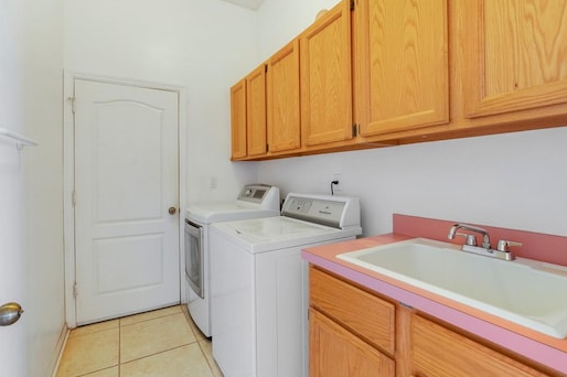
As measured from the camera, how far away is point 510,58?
0.83 meters

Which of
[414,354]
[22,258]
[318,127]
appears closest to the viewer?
[414,354]

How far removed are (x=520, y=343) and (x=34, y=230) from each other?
1.96 meters

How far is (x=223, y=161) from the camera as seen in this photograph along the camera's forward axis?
2.91 m

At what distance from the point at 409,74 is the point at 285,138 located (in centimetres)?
97

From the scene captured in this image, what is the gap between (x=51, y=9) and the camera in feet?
5.94

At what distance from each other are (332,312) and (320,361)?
26 cm

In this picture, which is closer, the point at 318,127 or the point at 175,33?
the point at 318,127

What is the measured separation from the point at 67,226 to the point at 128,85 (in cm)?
132

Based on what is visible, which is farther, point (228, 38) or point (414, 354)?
point (228, 38)

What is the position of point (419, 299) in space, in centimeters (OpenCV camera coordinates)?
(38, 31, 79)

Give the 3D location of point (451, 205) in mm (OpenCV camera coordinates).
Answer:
(805, 79, 1334)

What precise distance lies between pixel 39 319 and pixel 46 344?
28 centimetres

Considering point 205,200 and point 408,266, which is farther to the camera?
point 205,200

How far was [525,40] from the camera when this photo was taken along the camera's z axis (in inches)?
31.4

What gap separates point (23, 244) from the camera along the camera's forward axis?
1.19 meters

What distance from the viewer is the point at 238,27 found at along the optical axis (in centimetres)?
296

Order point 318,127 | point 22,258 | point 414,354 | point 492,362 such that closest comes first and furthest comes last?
point 492,362
point 414,354
point 22,258
point 318,127

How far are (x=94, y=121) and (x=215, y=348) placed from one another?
6.85 feet

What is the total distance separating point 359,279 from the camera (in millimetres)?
979

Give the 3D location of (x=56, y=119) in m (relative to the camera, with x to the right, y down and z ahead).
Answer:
(-1.68, -0.51, 1.99)

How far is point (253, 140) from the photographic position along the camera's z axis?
240cm

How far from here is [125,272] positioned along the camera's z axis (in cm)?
248
